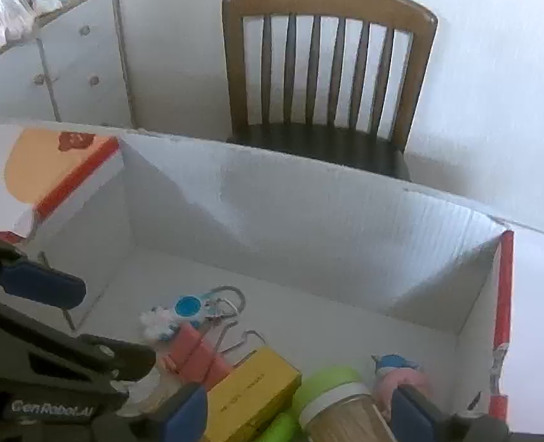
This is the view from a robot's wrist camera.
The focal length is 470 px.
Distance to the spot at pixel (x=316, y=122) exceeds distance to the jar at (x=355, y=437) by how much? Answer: The gap is 926 mm.
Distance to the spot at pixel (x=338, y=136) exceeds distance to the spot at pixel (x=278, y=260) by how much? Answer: The gap is 770 mm.
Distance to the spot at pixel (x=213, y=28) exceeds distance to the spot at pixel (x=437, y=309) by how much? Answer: The gap is 766 mm.
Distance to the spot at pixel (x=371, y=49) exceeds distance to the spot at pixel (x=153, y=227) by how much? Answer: The gap is 634 mm.
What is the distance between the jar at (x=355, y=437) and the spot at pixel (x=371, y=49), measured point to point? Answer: My estimate is 946 mm.
